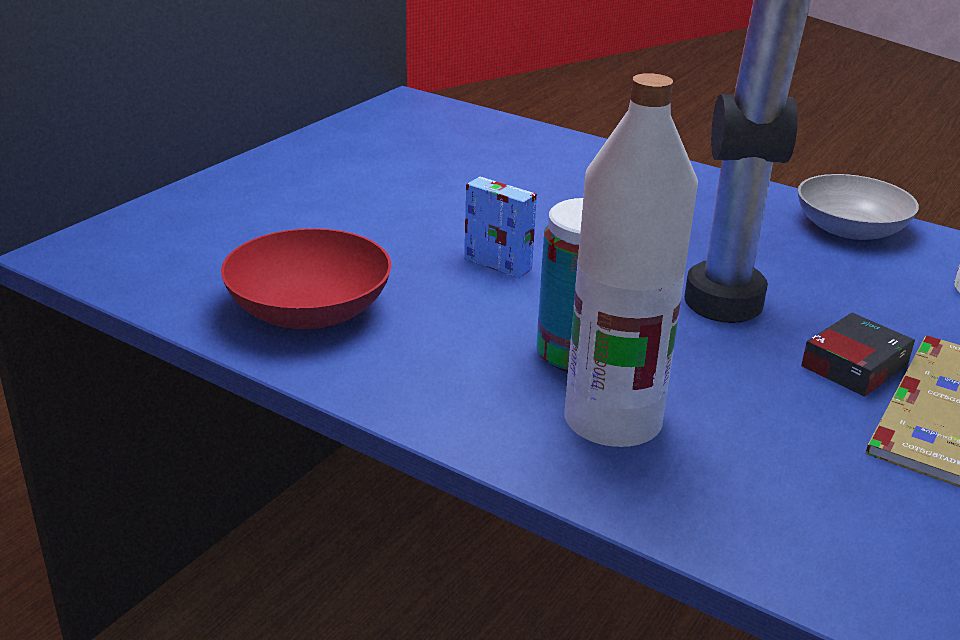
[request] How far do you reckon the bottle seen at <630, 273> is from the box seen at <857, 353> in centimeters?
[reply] 30.1cm.
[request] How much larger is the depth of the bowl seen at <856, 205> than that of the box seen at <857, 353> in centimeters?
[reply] 33.7cm.
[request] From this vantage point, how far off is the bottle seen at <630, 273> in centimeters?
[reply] 84.2cm.
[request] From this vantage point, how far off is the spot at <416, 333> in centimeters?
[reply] 107.7cm.
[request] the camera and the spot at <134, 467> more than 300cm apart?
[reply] No.
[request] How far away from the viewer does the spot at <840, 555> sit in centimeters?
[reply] 82.1cm.
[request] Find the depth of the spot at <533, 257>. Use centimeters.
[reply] 122.5cm.
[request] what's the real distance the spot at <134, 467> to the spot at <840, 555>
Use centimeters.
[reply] 99.2cm.
